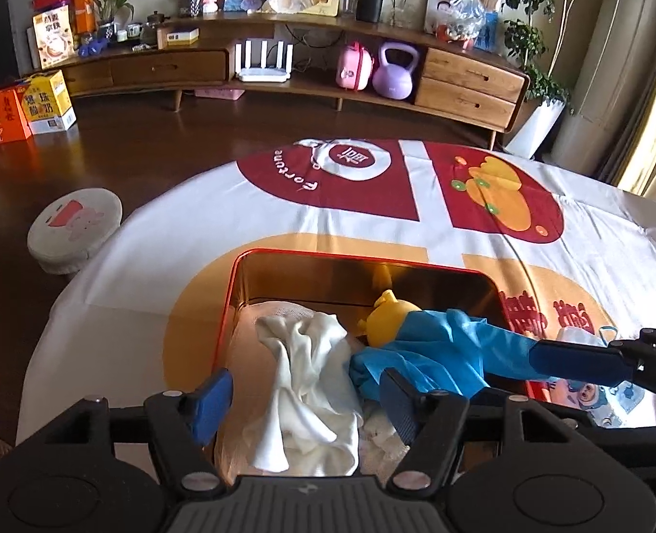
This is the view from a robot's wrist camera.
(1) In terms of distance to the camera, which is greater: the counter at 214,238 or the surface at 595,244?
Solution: The farther one is the surface at 595,244.
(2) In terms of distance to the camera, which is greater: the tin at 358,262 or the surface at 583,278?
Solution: The farther one is the surface at 583,278.
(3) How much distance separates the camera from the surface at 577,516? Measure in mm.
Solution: It's 39 mm away.
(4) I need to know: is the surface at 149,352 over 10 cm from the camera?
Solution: Yes
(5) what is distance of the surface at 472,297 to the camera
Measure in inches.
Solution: It's roughly 10.0 in from the lens.
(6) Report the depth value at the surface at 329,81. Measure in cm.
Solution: Roughly 155.4 cm.
